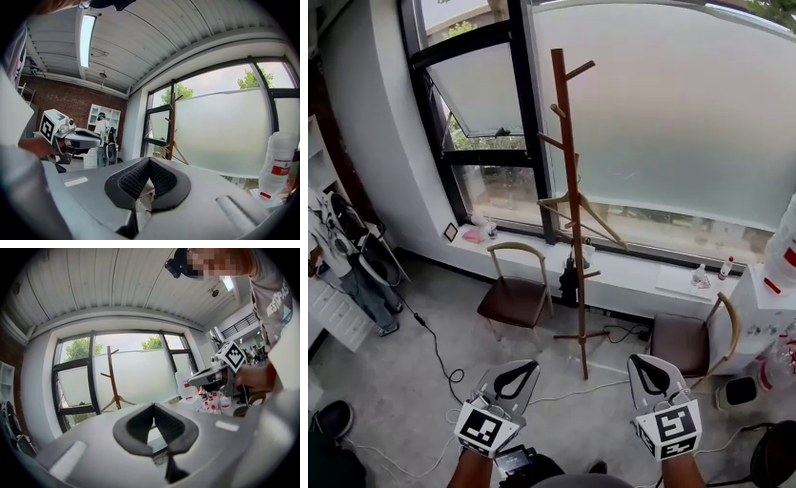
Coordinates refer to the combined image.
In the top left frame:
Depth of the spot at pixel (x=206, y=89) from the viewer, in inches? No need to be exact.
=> 40 in
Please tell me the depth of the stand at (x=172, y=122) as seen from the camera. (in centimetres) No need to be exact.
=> 66 cm
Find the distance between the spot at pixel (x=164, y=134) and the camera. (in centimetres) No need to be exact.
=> 166 cm
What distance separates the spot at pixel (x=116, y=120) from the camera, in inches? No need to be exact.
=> 96 in
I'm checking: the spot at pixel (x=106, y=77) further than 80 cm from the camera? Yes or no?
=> yes
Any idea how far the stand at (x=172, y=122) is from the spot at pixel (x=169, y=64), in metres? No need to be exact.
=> 1.35 m
